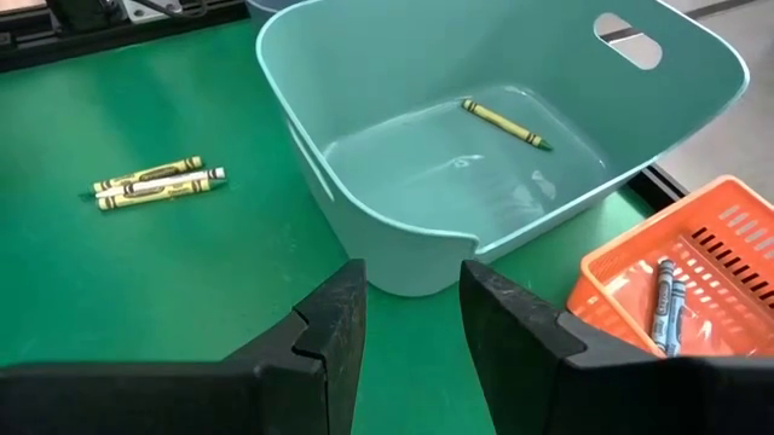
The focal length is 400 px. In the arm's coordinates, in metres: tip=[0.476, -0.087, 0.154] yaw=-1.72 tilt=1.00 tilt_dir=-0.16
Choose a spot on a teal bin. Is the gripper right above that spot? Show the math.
Teal bin: pixel (439, 192)
Where the gripper would land: (396, 398)
Offset right in the image ≈ 0.036 m
Offset up in the image ≈ 0.151 m
Image right, in the arm's axes = (cos(yaw), sin(yaw)) = (cos(-1.72), sin(-1.72)) = (-0.149, -0.989)
Image up, in the arm's axes = (-sin(yaw), cos(yaw)) = (0.989, -0.149)
Move = offset right × image right + offset up × image up = 0.036 × (-0.149, -0.989) + 0.151 × (0.989, -0.149) = (0.144, -0.058) m
Target = tip + move = (0.476, -0.087) + (0.144, -0.058) = (0.620, -0.145) m
Distance to move = √(0.144² + (-0.058)²) = 0.155 m
Lined up (within 0.02 m)? 0.155 ≥ 0.02, so no
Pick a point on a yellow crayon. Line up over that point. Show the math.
Yellow crayon: pixel (474, 108)
Where the gripper would land: (396, 398)
Offset right in the image ≈ 0.075 m
Offset up in the image ≈ 0.247 m
Image right, in the arm's axes = (cos(yaw), sin(yaw)) = (cos(-1.72), sin(-1.72)) = (-0.149, -0.989)
Image up, in the arm's axes = (-sin(yaw), cos(yaw)) = (0.989, -0.149)
Move = offset right × image right + offset up × image up = 0.075 × (-0.149, -0.989) + 0.247 × (0.989, -0.149) = (0.233, -0.111) m
Target = tip + move = (0.476, -0.087) + (0.233, -0.111) = (0.709, -0.198) m
Distance to move = √(0.233² + (-0.111)²) = 0.258 m
Lined up to begin with (within 0.02 m)? 0.258 ≥ 0.02, so no
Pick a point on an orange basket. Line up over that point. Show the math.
Orange basket: pixel (710, 231)
Where the gripper would land: (396, 398)
Offset right in the image ≈ 0.236 m
Offset up in the image ≈ 0.112 m
Image right, in the arm's axes = (cos(yaw), sin(yaw)) = (cos(-1.72), sin(-1.72)) = (-0.149, -0.989)
Image up, in the arm's axes = (-sin(yaw), cos(yaw)) = (0.989, -0.149)
Move = offset right × image right + offset up × image up = 0.236 × (-0.149, -0.989) + 0.112 × (0.989, -0.149) = (0.076, -0.250) m
Target = tip + move = (0.476, -0.087) + (0.076, -0.250) = (0.552, -0.337) m
Distance to move = √(0.076² + (-0.250)²) = 0.261 m
Lined up to begin with (within 0.02 m)? 0.261 ≥ 0.02, so no
